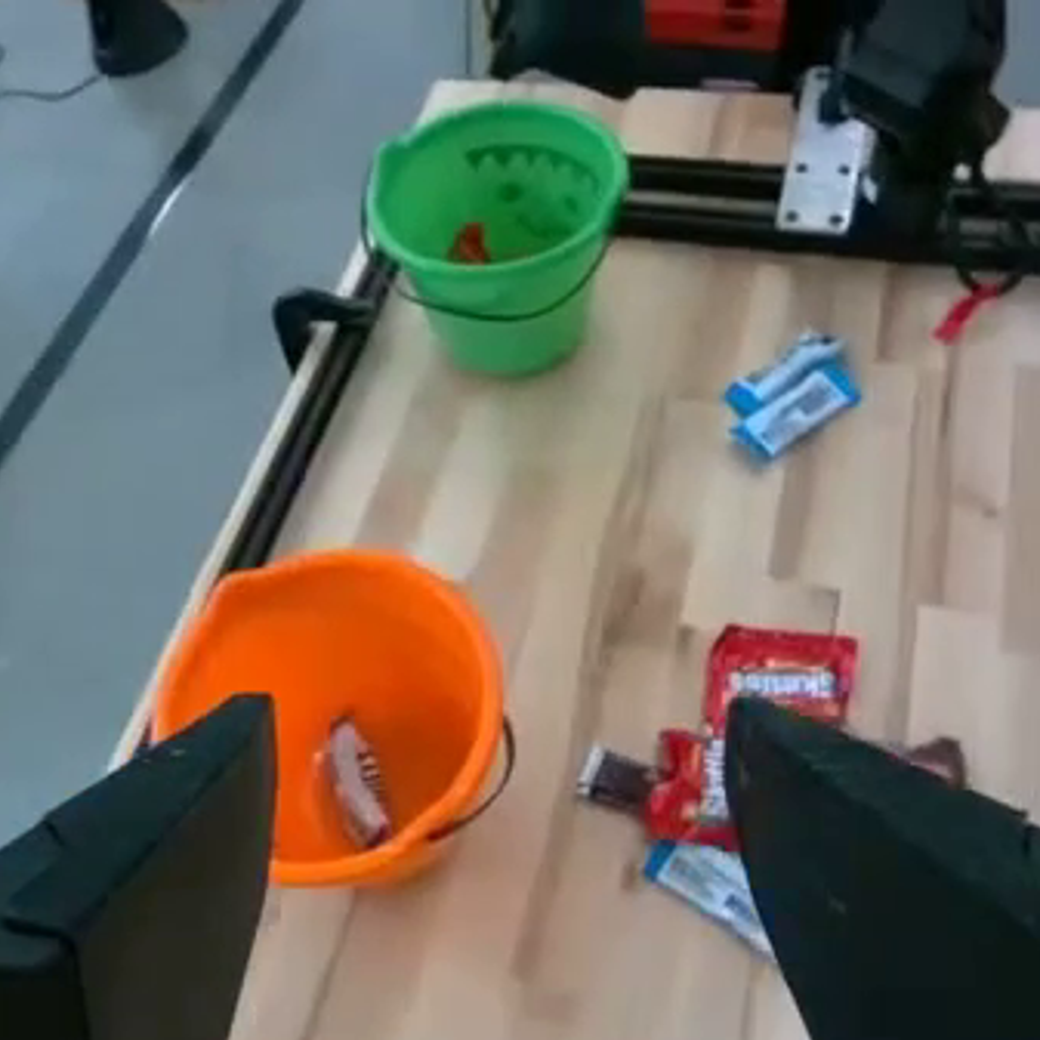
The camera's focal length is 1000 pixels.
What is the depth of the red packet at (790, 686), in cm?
54.2
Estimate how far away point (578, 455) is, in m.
0.683
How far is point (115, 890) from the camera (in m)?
0.064
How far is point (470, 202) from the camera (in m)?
0.727
